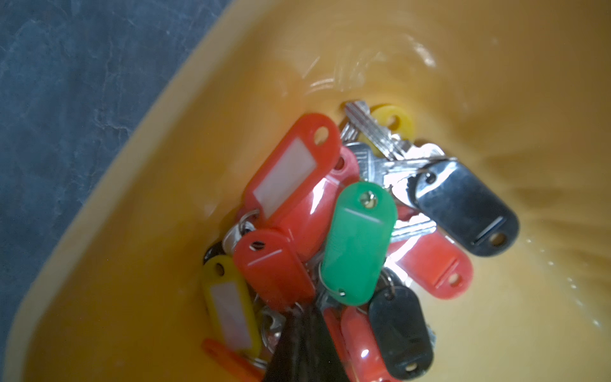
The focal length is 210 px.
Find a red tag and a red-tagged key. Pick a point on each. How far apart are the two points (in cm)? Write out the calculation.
Red tag: at (433, 261), depth: about 9.0 cm
Red-tagged key: at (304, 157), depth: about 7.9 cm
Gap in the image plane: about 6.7 cm
Depth gap = 9.0 - 7.9 = 1.1 cm
Straight-line distance = sqrt(gap in the image plane^2 + depth gap^2) = sqrt(6.7^2 + 1.1^2) = 6.8 cm
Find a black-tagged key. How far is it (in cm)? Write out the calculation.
Location: (395, 312)
Edges: (376, 340), (425, 325)
Size in the image = sqrt((425 - 376)^2 + (340 - 325)^2) = 51 px
Real size: about 2.2 cm
Depth = focal length * real size / size in the image = 210 * 2.2 / 51 = 9.1 cm
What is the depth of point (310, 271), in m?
0.091
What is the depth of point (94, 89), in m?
0.111
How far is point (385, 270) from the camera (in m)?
0.092
